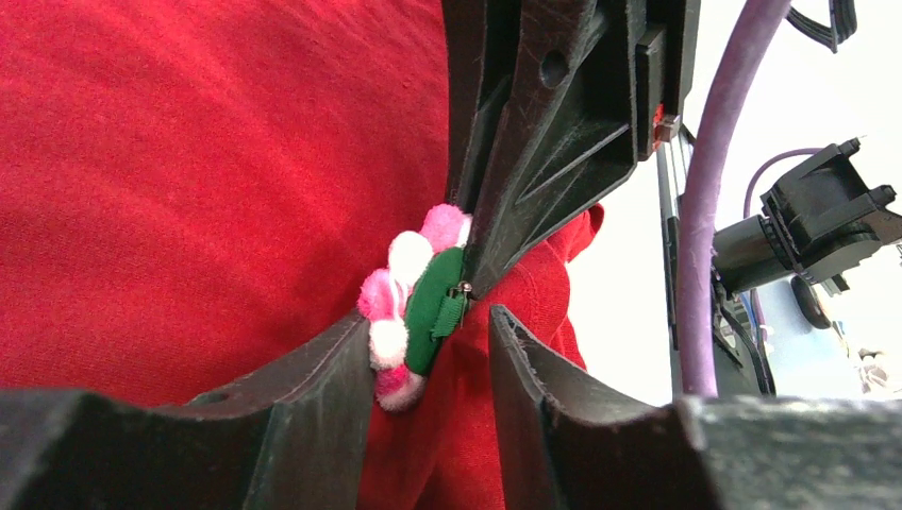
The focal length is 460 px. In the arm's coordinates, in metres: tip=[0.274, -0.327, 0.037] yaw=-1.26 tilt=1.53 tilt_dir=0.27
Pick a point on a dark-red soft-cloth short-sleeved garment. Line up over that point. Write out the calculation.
Dark-red soft-cloth short-sleeved garment: at (223, 126)
Spot straight below the gripper: (432, 312)
Offset right in the picture ≈ -0.075 m
Offset up in the picture ≈ 0.051 m
Picture right, in the arm's axes = (cos(yaw), sin(yaw)) = (cos(-1.26), sin(-1.26)) = (0.306, -0.952)
Picture up, in the arm's axes = (-sin(yaw), cos(yaw)) = (0.952, 0.306)
Move = offset right × picture right + offset up × picture up = -0.075 × (0.306, -0.952) + 0.051 × (0.952, 0.306) = (0.026, 0.087) m
Target = tip + move = (0.274, -0.327) + (0.026, 0.087) = (0.300, -0.240) m
Length of the move = √(0.026² + 0.087²) = 0.091 m
Lined up before the move (within 0.02 m)? 0.091 ≥ 0.02, so no
